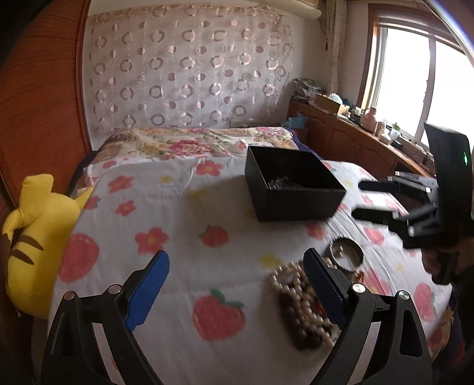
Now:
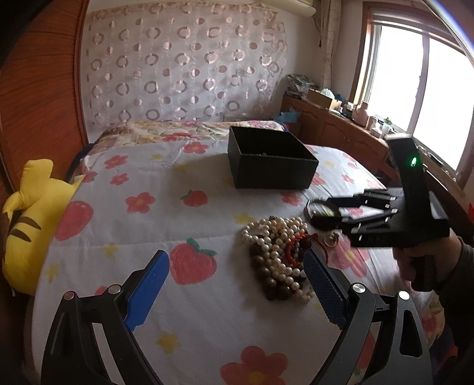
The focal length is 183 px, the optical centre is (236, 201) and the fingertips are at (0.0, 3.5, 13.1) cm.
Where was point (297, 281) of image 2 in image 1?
[327, 330]
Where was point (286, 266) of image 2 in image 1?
[317, 316]
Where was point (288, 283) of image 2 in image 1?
[319, 334]
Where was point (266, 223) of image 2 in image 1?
[295, 268]
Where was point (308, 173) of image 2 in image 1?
[334, 203]
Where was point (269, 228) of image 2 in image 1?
[299, 275]
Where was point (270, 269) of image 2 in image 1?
[301, 320]
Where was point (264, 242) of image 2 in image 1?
[295, 293]
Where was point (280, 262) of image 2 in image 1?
[311, 313]
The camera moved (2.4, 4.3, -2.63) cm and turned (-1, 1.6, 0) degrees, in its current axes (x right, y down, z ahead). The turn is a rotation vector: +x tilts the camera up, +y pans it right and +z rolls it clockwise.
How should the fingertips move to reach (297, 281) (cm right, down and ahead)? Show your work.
In image 1: (327, 330)
Lens distortion: too large to triangulate
Estimated depth: about 15.5 cm
Right of the camera: about 5.7 cm
Down from the camera: about 7.6 cm
Offset = (right, down, depth) - fingertips = (5.7, 7.6, 15.5) - (0.0, 3.5, 13.1) = (5.7, 4.1, 2.4) cm
Between the fingers? no
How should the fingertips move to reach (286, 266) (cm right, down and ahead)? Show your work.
In image 1: (317, 316)
Lens distortion: too large to triangulate
Estimated depth: about 16.7 cm
Right of the camera: about 4.9 cm
Down from the camera: about 6.4 cm
Offset = (right, down, depth) - fingertips = (4.9, 6.4, 16.7) - (0.0, 3.5, 13.1) = (4.9, 2.9, 3.6) cm
Between the fingers? no
